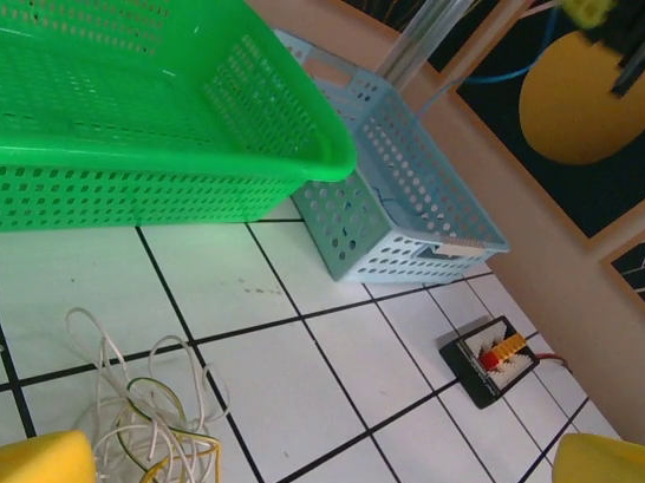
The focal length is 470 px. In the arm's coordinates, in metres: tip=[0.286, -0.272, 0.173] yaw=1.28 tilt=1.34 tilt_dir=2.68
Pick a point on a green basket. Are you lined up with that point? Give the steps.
Green basket: pixel (118, 190)
Spot straight below the gripper: below the image
Error right in the image ≈ -0.065 m
Error up in the image ≈ 0.184 m
Image right, in the arm's axes = (cos(yaw), sin(yaw)) = (cos(1.28), sin(1.28)) = (0.287, 0.958)
Image up, in the arm's axes = (-sin(yaw), cos(yaw)) = (-0.958, 0.287)
Move = error right × image right + error up × image up = -0.065 × (0.287, 0.958) + 0.184 × (-0.958, 0.287) = (-0.195, -0.009) m
New position = tip + move = (0.286, -0.272) + (-0.195, -0.009) = (0.091, -0.281) m
Distance to move = √((-0.195)² + (-0.009)²) = 0.195 m
Lined up (within 0.02 m)? 0.195 ≥ 0.02, so no
